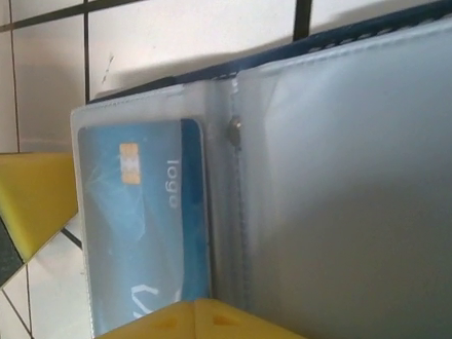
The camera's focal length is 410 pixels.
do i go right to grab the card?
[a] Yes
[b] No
b
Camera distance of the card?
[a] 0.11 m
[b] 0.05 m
a
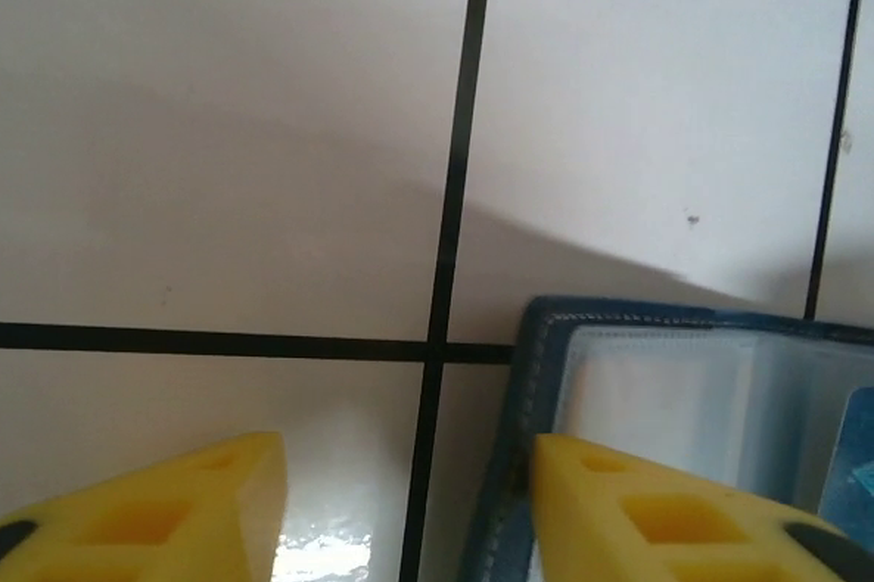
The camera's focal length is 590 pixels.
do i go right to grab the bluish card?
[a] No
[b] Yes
b
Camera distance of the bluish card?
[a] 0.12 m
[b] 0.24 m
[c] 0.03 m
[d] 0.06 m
a
